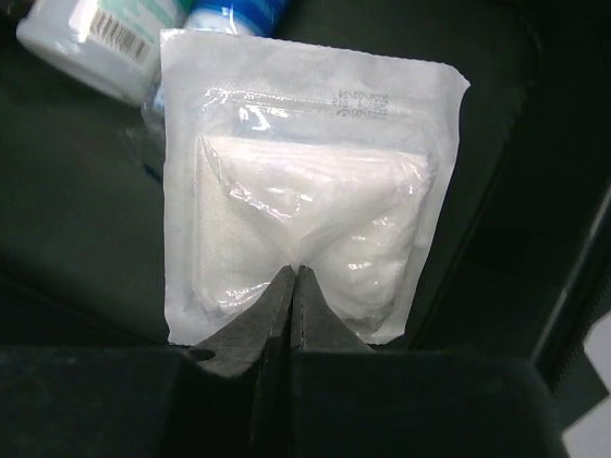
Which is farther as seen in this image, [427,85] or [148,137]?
[148,137]

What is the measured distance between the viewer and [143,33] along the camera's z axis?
0.484 feet

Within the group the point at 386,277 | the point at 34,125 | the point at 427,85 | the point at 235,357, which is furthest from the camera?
the point at 34,125

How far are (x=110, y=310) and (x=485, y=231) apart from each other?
0.521ft

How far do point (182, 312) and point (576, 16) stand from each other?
18.7 centimetres

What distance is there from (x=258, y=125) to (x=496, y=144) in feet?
0.380

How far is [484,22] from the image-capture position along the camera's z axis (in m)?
0.191

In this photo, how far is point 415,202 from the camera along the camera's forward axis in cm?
13.6

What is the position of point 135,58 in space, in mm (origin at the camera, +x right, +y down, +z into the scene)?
(-59, -60, 149)

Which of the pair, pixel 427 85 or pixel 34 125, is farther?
pixel 34 125

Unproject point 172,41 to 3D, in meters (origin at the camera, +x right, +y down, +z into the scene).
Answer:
(-0.036, -0.051, 0.115)

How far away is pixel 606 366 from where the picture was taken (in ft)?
0.685

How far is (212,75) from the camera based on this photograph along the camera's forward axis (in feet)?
0.395

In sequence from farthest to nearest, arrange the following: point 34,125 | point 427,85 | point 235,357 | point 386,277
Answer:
point 34,125, point 386,277, point 427,85, point 235,357

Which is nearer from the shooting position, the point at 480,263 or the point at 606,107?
the point at 606,107

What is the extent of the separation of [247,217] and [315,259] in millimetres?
26

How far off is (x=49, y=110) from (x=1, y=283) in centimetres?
7.4

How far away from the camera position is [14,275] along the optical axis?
0.582 ft

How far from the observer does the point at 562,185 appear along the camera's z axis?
134 mm

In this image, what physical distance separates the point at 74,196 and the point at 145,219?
1.22 inches

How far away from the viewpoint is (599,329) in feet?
0.683

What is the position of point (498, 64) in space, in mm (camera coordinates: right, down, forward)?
(87, -74, 190)

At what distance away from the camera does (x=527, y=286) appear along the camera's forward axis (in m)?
0.128
